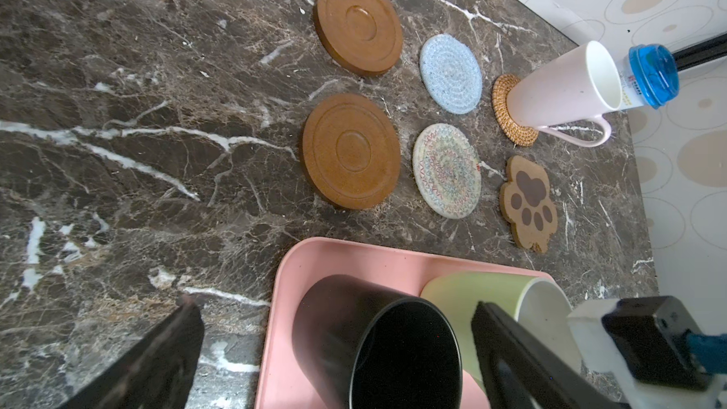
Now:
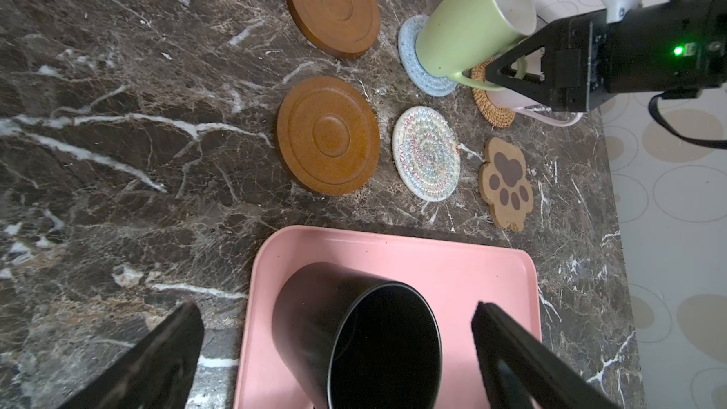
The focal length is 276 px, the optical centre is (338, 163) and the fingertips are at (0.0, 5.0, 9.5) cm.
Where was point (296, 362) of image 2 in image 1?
[315, 371]
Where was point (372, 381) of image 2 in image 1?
[390, 395]
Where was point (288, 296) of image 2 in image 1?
[309, 306]
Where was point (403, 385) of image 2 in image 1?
[422, 401]
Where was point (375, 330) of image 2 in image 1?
[394, 344]
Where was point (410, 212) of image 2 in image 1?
[429, 228]
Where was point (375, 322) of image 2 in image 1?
[394, 335]
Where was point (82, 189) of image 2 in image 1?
[126, 195]
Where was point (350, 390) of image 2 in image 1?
[370, 402]
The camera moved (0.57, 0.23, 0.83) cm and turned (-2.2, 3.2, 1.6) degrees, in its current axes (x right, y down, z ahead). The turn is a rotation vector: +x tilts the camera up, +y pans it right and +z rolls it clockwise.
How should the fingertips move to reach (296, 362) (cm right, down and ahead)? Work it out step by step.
In image 1: (315, 371)
Lens distortion: small, but non-square pixels can throw off triangulation
Estimated depth ≈ 16.7 cm
Right of the camera ≈ -2.5 cm
Down from the camera ≈ 11.3 cm
Offset = (right, down, depth) − fingertips = (-2.5, 11.3, 16.7) − (0.0, 5.0, 9.5) = (-2.5, 6.3, 7.2) cm
If I closed now, would that point be between the fingertips? no
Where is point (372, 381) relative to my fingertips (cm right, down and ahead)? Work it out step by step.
In image 1: (390, 395)
Lens distortion: small
With the camera's turn undone = (390, 395) rotated by (2.2, -3.2, -1.6) degrees = (379, 374)
Disparity in x = 379 − 372 = 7 px, too small to triangulate
Estimated depth ≈ 19.6 cm
Right of the camera ≈ 2.5 cm
Down from the camera ≈ 14.5 cm
Offset = (right, down, depth) − fingertips = (2.5, 14.5, 19.6) − (0.0, 5.0, 9.5) = (2.5, 9.5, 10.1) cm
If I closed now, would that point be between the fingertips? no
